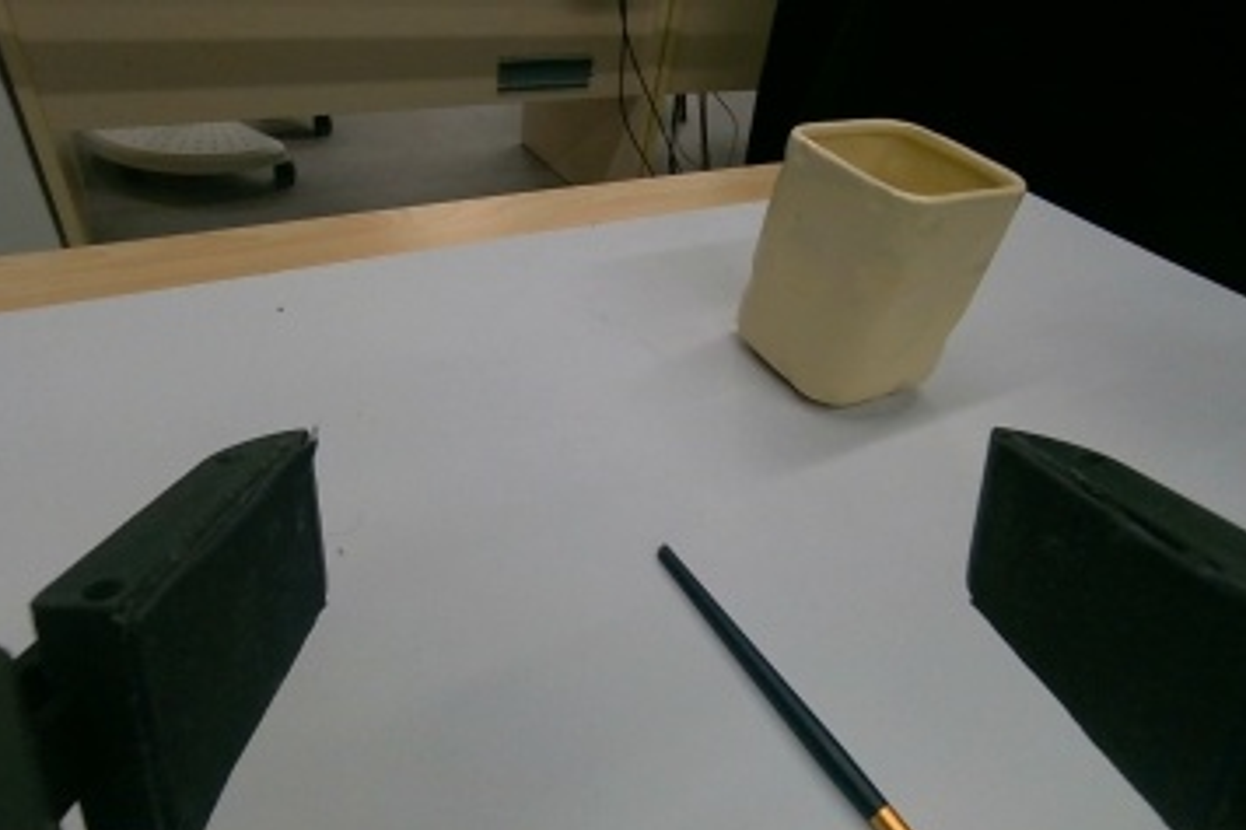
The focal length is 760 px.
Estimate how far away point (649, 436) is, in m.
0.334
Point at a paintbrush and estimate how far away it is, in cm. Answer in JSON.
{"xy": [778, 691], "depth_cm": 23.8}
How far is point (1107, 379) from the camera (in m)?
0.412
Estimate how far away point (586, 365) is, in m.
0.369
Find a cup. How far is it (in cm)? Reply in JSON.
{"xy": [876, 260], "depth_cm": 30.6}
